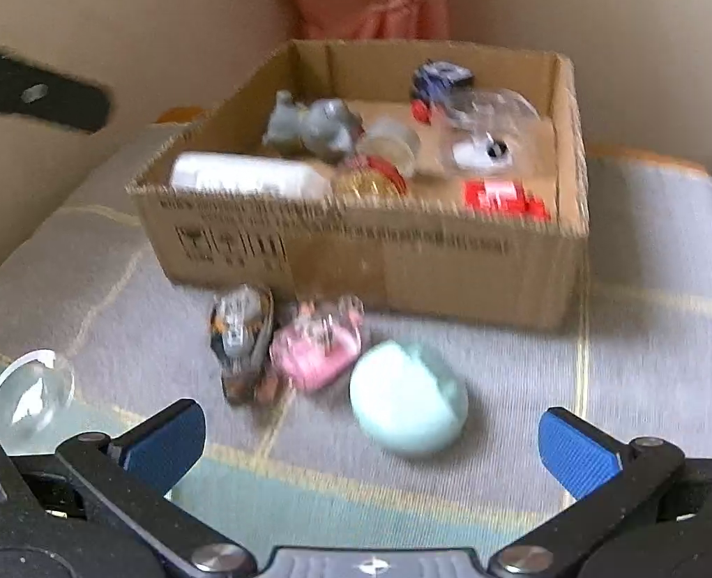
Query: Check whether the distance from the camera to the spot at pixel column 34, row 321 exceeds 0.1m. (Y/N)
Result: Y
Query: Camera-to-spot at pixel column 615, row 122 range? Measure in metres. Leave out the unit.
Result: 0.942
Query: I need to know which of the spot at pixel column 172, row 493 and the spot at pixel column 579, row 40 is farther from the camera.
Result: spot at pixel column 579, row 40
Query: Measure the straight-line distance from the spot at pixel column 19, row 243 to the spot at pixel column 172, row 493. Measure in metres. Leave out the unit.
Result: 0.354
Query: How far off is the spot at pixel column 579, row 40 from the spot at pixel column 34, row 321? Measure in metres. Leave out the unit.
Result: 0.992
